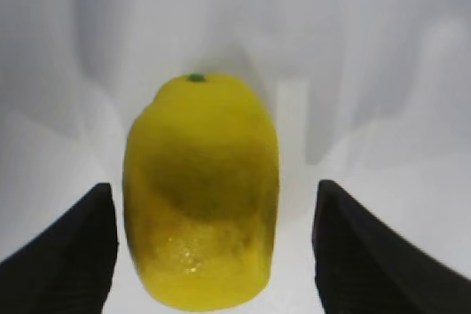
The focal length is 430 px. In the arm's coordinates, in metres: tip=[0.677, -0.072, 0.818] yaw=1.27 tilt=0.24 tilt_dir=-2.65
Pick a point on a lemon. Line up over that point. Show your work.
Lemon: at (200, 194)
Where the gripper would land: (211, 211)
Gap right in the picture ≈ -0.002 m
Gap up in the picture ≈ 0.008 m
Picture right, in the arm's axes = (cos(yaw), sin(yaw)) = (cos(1.27), sin(1.27)) = (0.296, 0.955)
Picture up, in the arm's axes = (-sin(yaw), cos(yaw)) = (-0.955, 0.296)
Move = gap right · picture right + gap up · picture up = -0.002 · (0.296, 0.955) + 0.008 · (-0.955, 0.296) = (-0.008, 0.000) m
Goal = tip + move = (0.677, -0.072) + (-0.008, 0.000) = (0.669, -0.072) m
Distance to move = √((-0.008)² + 0.000²) = 0.008 m
Lined up already (within 0.02 m)? 0.008 < 0.02, so yes
